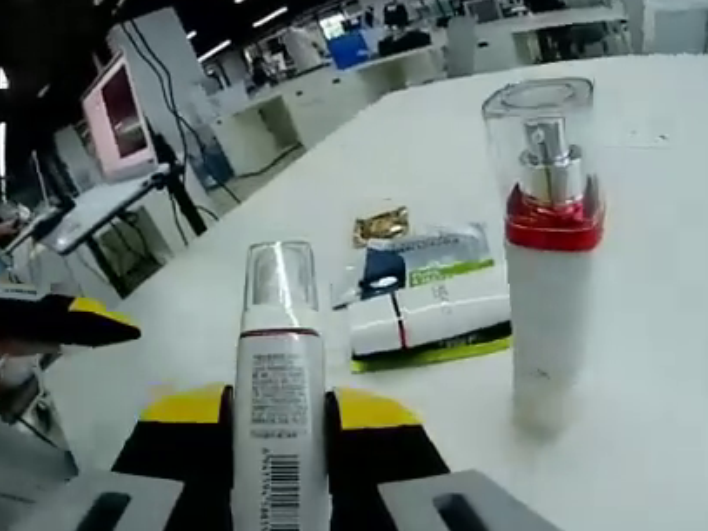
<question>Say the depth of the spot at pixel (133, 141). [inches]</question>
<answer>23.7 in</answer>
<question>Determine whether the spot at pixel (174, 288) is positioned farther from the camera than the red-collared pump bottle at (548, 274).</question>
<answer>yes</answer>
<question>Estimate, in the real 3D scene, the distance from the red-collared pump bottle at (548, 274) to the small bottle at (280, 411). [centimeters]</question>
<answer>10.0 cm</answer>
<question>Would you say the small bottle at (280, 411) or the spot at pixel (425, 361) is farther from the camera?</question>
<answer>the spot at pixel (425, 361)</answer>
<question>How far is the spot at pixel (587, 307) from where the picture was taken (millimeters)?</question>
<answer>120 mm</answer>
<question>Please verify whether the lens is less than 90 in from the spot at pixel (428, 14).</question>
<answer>no</answer>
